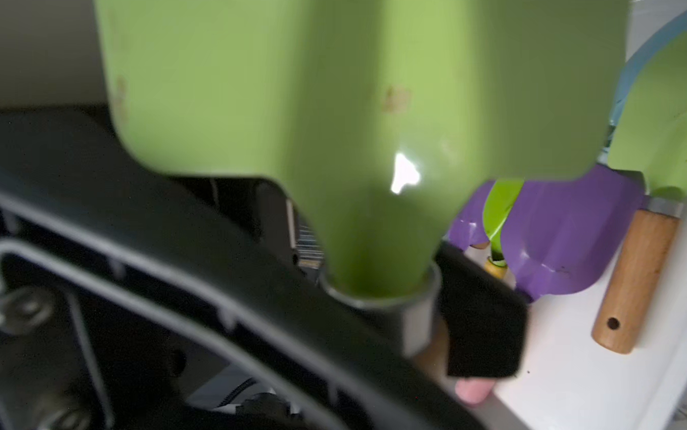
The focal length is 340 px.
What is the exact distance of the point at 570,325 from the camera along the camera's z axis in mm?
227

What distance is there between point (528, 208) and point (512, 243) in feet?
0.083

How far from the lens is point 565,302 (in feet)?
0.764

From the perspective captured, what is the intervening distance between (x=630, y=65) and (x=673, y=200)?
0.340ft

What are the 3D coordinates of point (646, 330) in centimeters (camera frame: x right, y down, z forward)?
(18.1, 6.4, 18.7)

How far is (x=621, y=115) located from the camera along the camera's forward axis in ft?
0.659

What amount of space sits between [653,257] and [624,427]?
97 millimetres

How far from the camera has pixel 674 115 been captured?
0.586ft

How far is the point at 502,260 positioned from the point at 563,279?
43 millimetres

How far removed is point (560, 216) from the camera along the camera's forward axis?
0.211 m

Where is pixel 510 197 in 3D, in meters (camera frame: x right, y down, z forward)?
(0.125, -0.012, 0.246)

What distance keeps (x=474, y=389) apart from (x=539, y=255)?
0.380 ft

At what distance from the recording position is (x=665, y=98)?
0.184 meters

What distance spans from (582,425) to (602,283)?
0.087 m

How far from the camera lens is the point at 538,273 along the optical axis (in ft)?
0.712

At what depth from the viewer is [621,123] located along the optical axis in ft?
0.655

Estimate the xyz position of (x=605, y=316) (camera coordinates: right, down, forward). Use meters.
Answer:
(0.156, 0.056, 0.189)

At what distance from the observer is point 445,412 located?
0.041 m
